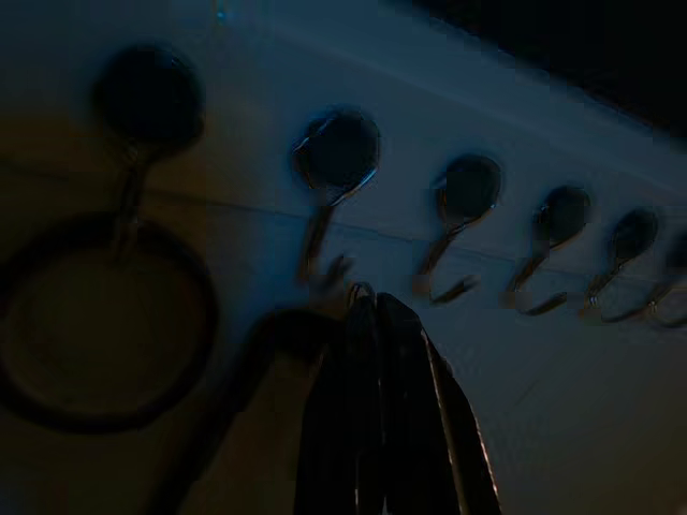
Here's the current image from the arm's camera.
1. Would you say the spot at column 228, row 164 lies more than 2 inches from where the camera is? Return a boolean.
true
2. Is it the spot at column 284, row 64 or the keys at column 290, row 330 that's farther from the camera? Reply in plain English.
Of the pair the spot at column 284, row 64 and the keys at column 290, row 330, the one farther out is the keys at column 290, row 330.
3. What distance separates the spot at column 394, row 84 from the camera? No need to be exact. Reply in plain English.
The spot at column 394, row 84 has a depth from the camera of 4 inches.
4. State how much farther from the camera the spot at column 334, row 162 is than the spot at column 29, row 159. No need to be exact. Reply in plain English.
Along the viewing axis, the spot at column 334, row 162 lies beyond the spot at column 29, row 159 by 1 inch.
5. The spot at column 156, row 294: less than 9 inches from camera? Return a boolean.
true
